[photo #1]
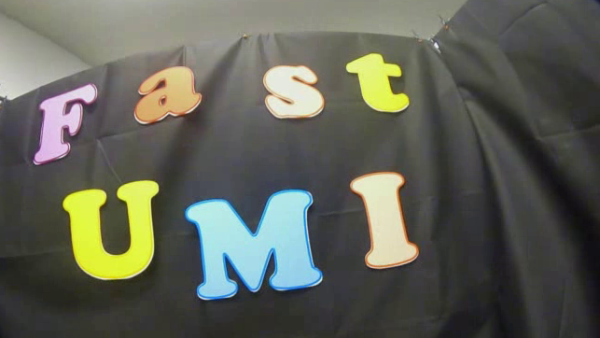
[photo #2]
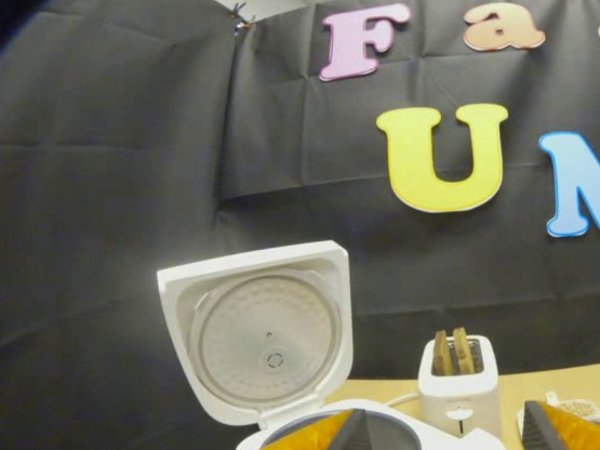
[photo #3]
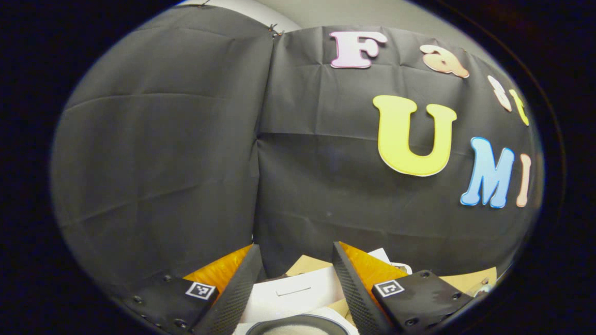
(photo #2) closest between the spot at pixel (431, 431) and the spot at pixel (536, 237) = The spot at pixel (431, 431).
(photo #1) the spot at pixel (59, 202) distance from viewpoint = 788 mm.
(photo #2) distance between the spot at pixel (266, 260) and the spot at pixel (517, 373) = 812 mm.
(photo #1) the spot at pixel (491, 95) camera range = 912 mm.
